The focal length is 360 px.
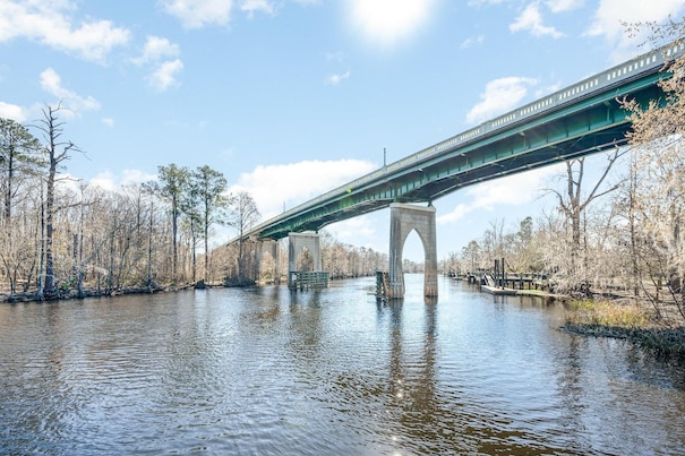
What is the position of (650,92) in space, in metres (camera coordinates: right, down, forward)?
(15.44, -6.81, 17.95)

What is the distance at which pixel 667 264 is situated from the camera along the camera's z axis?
1137 cm

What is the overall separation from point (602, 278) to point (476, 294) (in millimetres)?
20565

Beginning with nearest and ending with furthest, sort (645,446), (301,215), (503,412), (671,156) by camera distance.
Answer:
(645,446) < (503,412) < (671,156) < (301,215)

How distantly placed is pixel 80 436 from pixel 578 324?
803 inches

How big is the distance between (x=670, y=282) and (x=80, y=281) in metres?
43.5

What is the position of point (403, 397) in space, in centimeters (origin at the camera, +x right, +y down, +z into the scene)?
(154, 427, 910)

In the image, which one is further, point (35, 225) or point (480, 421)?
point (35, 225)

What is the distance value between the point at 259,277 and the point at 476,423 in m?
61.9

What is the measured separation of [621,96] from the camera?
1885 centimetres

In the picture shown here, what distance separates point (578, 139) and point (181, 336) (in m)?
26.1

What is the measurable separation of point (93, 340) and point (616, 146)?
30715mm

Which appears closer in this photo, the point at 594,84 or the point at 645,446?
the point at 645,446

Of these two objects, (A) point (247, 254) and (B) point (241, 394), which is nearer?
(B) point (241, 394)

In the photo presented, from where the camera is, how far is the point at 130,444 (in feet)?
22.6

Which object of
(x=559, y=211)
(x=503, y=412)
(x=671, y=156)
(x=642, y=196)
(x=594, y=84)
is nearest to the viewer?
(x=503, y=412)

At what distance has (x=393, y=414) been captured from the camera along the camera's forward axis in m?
8.06

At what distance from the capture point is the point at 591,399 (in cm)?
877

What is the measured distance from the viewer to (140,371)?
449 inches

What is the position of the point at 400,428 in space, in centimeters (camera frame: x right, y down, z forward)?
(118, 409, 739)

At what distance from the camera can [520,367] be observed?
1170 cm

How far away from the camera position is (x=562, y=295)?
30.6 metres

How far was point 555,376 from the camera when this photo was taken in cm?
1068
